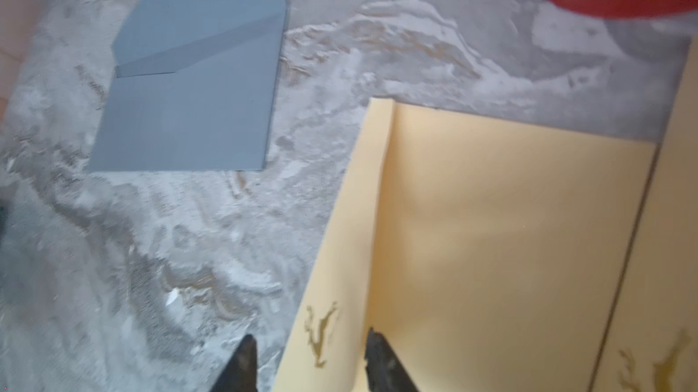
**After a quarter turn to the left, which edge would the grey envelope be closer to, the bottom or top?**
Bottom.

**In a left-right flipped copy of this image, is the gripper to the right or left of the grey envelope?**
Left.

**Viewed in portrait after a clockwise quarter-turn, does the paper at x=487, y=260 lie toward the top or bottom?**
Bottom.

